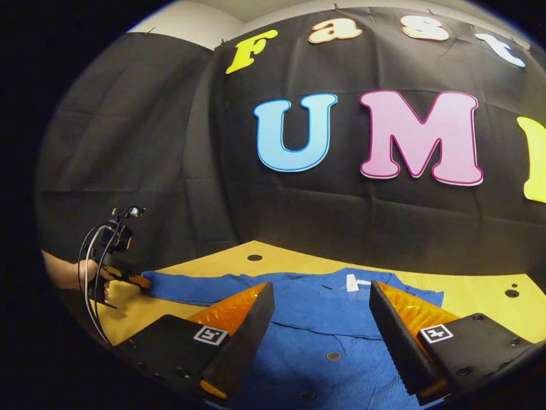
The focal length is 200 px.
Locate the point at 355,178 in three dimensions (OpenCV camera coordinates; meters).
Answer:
(0.242, -0.090, 0.535)

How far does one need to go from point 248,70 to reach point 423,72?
0.717m

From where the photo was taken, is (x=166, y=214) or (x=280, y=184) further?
(x=166, y=214)

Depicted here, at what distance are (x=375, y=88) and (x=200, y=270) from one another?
32.73 inches

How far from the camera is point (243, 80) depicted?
0.712m

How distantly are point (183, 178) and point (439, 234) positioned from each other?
1031 millimetres

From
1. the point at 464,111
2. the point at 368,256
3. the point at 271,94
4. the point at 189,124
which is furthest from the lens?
the point at 189,124

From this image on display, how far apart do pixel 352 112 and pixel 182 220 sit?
87.1 centimetres

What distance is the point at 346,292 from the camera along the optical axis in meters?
0.407

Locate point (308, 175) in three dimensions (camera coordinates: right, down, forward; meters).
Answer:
(0.115, -0.110, 0.633)

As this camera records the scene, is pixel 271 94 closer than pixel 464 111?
No

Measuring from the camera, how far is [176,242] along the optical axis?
887 millimetres

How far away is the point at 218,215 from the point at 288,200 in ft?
1.261

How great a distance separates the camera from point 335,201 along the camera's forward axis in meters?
0.593

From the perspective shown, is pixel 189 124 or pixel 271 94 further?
pixel 189 124

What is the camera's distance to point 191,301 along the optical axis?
0.372 metres

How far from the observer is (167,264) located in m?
0.907

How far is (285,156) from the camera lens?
668 millimetres

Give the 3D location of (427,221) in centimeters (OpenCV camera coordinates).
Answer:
(42.5, 5.4, 41.7)

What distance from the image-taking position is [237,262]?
62.1 cm

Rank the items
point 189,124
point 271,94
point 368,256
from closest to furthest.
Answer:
point 368,256 < point 271,94 < point 189,124

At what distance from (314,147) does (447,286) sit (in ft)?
2.100

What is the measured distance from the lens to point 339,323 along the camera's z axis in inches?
11.38
